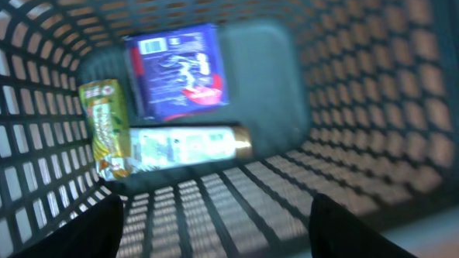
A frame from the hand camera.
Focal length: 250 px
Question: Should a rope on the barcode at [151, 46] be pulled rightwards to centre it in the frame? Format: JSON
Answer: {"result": "yes"}

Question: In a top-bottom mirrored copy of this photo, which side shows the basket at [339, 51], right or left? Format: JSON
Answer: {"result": "right"}

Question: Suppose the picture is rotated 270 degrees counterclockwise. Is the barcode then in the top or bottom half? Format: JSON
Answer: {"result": "top"}

